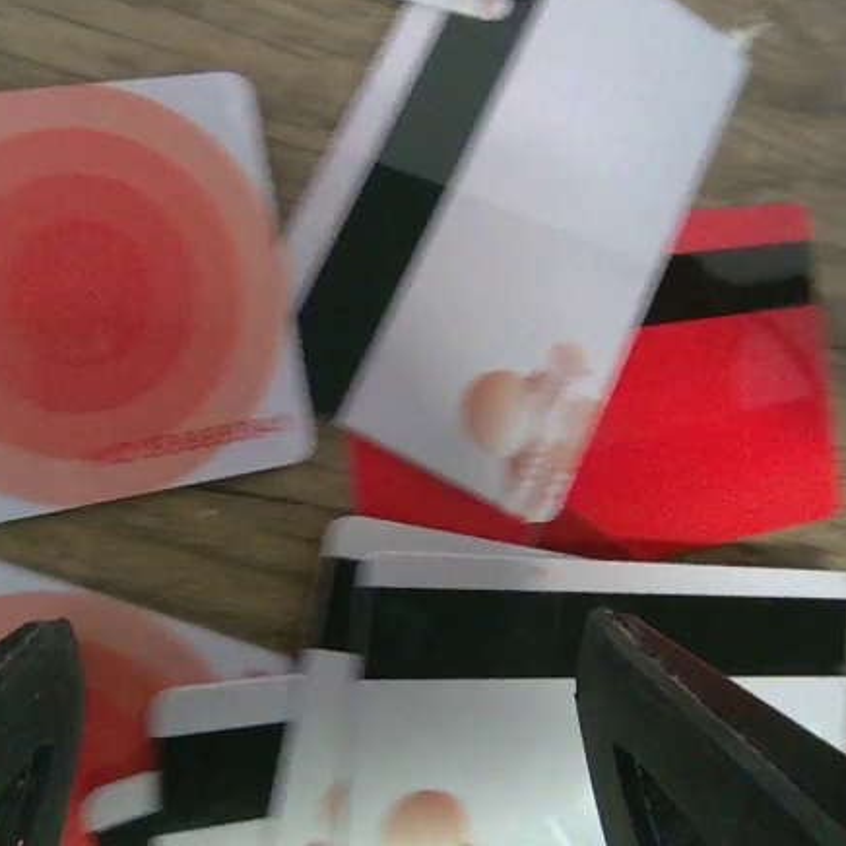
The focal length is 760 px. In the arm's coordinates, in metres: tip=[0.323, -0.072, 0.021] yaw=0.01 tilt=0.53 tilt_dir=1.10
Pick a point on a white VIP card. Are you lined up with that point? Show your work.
White VIP card: at (466, 734)
Where the gripper would land: (314, 644)
Offset right in the image ≈ 0.022 m
Offset up in the image ≈ -0.014 m
Image right, in the arm's axes = (cos(yaw), sin(yaw)) = (cos(0.01), sin(0.01)) = (1.000, 0.010)
Image up, in the arm's axes = (-sin(yaw), cos(yaw)) = (-0.010, 1.000)
Move = offset right × image right + offset up × image up = 0.022 × (1.000, 0.010) + (-0.014) × (-0.010, 1.000) = (0.022, -0.014) m
New position = tip + move = (0.323, -0.072) + (0.022, -0.014) = (0.345, -0.086) m
Distance to move = √(0.022² + (-0.014)²) = 0.026 m
Lined up (within 0.02 m)? 0.026 ≥ 0.02, so no
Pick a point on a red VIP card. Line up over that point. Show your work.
Red VIP card: at (713, 447)
Where the gripper would land: (314, 644)
Offset right in the image ≈ 0.068 m
Offset up in the image ≈ 0.025 m
Image right, in the arm's axes = (cos(yaw), sin(yaw)) = (cos(0.01), sin(0.01)) = (1.000, 0.010)
Image up, in the arm's axes = (-sin(yaw), cos(yaw)) = (-0.010, 1.000)
Move = offset right × image right + offset up × image up = 0.068 × (1.000, 0.010) + 0.025 × (-0.010, 1.000) = (0.068, 0.026) m
New position = tip + move = (0.323, -0.072) + (0.068, 0.026) = (0.391, -0.046) m
Distance to move = √(0.068² + 0.026²) = 0.073 m
Lined up already (within 0.02 m)? 0.073 ≥ 0.02, so no
